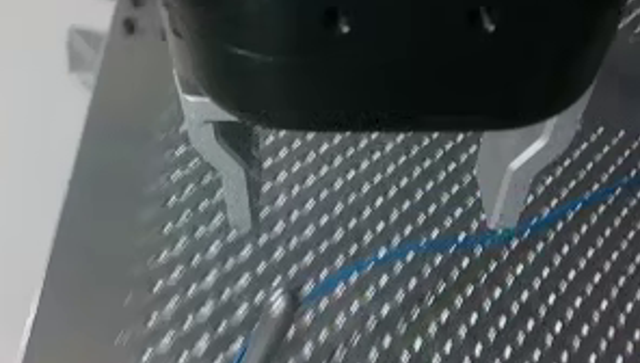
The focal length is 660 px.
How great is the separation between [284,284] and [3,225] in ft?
0.573

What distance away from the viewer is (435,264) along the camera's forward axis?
0.442 metres

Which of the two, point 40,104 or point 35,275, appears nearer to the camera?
point 35,275

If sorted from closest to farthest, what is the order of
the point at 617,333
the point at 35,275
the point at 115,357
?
1. the point at 115,357
2. the point at 35,275
3. the point at 617,333

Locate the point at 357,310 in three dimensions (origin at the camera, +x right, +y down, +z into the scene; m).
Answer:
(0.024, 0.080, 0.409)

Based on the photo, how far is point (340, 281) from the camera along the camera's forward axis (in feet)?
1.365

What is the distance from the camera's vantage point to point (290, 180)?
1.485ft

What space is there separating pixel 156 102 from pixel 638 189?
381mm

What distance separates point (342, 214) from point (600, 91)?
28.9cm

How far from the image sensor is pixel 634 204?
0.517 meters

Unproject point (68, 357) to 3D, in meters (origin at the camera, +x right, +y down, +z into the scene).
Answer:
(-0.135, 0.094, 0.354)

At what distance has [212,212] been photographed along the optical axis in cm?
42.3

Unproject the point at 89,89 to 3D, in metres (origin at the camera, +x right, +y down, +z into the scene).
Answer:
(-0.167, -0.067, 0.478)

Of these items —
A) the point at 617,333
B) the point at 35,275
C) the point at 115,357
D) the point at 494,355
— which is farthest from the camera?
the point at 617,333

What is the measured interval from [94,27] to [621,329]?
17.69 inches

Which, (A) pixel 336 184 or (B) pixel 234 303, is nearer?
(B) pixel 234 303

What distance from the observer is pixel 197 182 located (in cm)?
43.4

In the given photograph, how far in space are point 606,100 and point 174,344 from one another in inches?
16.81

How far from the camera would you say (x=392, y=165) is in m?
0.482

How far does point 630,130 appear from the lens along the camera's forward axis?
56.5 cm

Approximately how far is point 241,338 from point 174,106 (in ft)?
0.577

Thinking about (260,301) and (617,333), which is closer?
(260,301)

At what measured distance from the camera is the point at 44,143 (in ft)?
1.460
